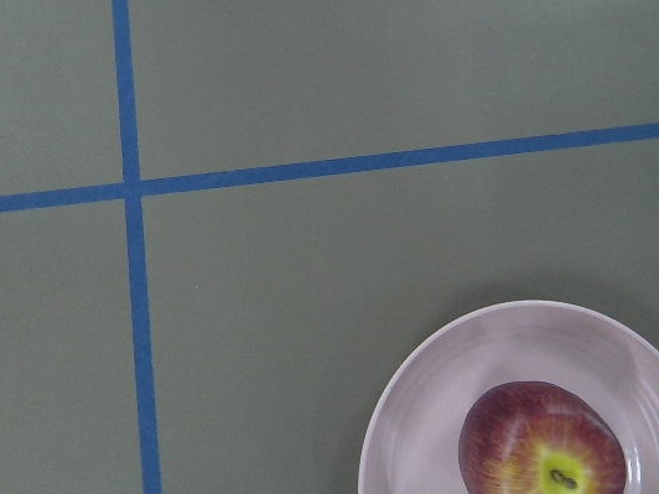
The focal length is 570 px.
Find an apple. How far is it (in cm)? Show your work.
Position in the image: (538, 451)
Endpoints: (458, 445), (619, 445)
Apparent span = 619 - 458 = 161 px
True span ≈ 7.9 cm
Distance = focal length · true span / apparent span = 570 · 7.9 / 161 = 28.0 cm
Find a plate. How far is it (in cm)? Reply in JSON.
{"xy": [567, 346], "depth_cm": 34.9}
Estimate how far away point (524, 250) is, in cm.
36.7
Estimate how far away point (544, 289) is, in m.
0.363
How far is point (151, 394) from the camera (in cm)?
34.1
